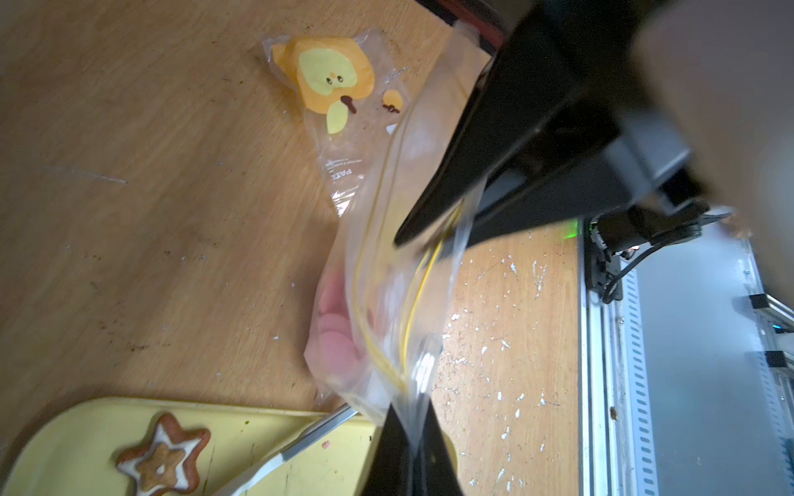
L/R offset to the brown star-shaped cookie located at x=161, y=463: 7 inches to the left
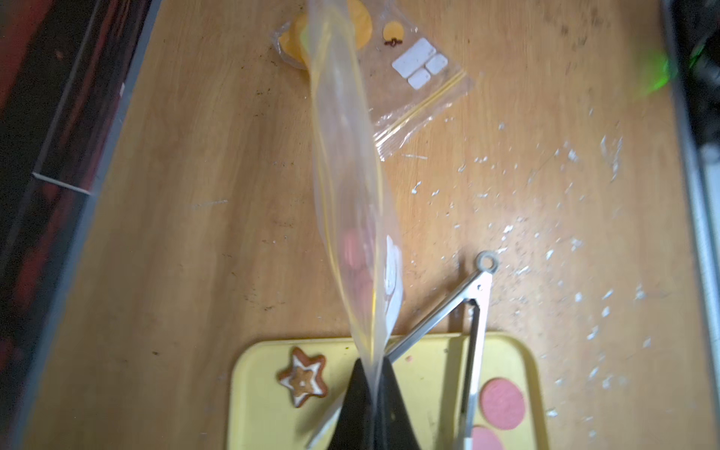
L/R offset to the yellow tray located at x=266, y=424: 4 inches to the left
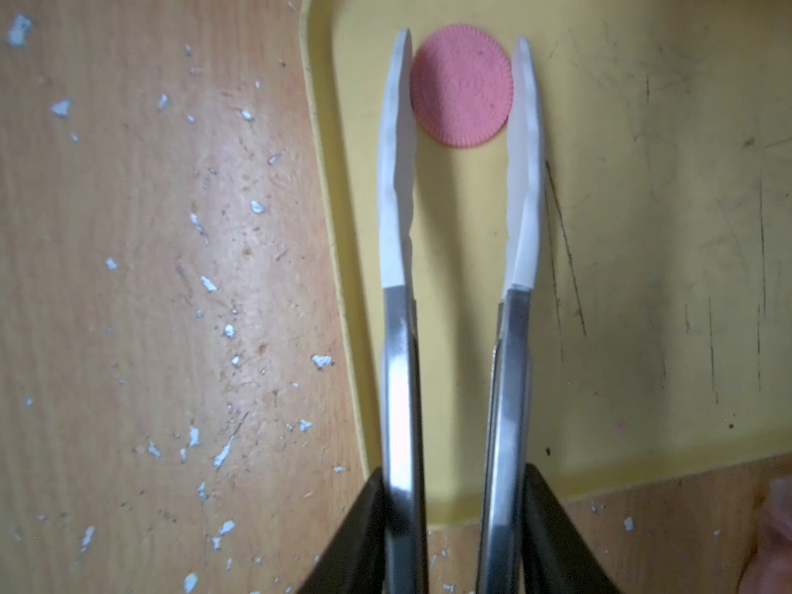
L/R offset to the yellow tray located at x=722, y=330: 6 inches to the right
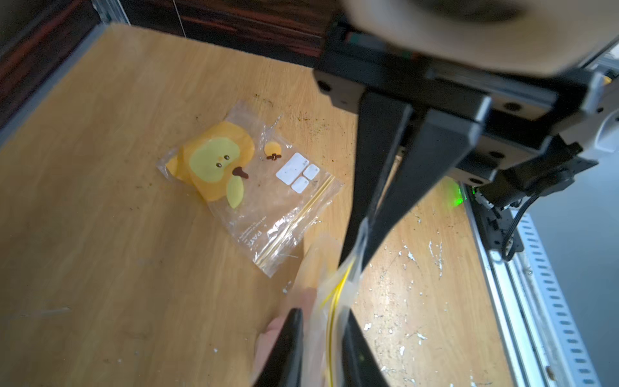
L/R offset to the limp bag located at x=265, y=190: 3 inches to the left
